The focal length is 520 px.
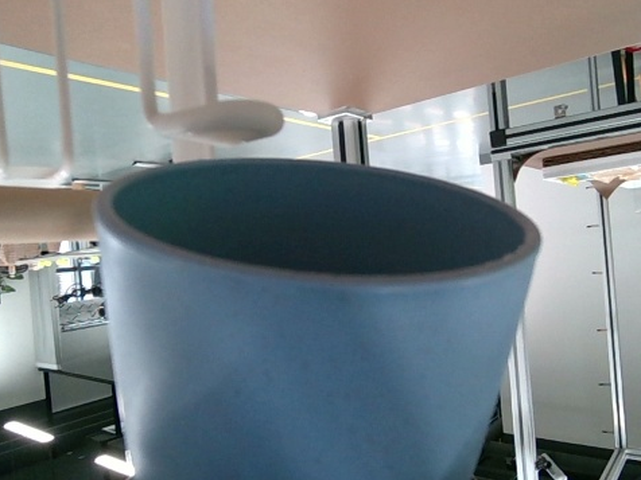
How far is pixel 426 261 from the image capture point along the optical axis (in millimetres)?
129

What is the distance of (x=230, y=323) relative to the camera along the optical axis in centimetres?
7.3

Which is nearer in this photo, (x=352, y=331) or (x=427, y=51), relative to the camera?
(x=352, y=331)

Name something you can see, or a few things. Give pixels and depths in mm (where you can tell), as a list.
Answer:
- white peg (212, 123): 111 mm
- rod (59, 57)
- cup (313, 366): 73 mm

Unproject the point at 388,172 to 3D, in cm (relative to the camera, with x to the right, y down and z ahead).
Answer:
(1.7, -1.7, 13.0)

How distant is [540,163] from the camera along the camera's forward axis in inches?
50.44

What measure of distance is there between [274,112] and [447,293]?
2.29 inches

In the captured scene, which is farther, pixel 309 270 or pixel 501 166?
pixel 501 166

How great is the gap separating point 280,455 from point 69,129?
0.837ft

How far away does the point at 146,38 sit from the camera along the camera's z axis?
0.777ft

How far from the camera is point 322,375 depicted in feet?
0.24

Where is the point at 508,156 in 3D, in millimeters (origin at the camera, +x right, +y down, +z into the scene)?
(433, -192, 1185)

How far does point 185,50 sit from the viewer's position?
126mm

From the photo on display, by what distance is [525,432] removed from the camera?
114.1cm

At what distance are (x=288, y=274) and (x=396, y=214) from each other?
66mm

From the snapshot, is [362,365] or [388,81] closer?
[362,365]

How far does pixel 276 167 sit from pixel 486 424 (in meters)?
0.07

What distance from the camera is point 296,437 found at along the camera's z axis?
0.08 m
